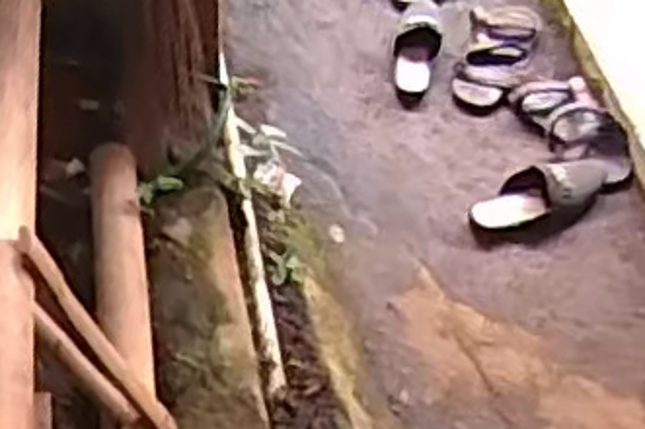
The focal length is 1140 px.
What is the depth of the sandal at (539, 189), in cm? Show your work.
Edge pixels: (468, 212), (631, 172)
Real size ≈ 26.9 cm
Size in pixels = √((631 - 468)² + (212 - 172)²) = 168 px
Depth = focal length × real size / size in pixels = 1140 × 26.9 / 168 = 182.5 cm
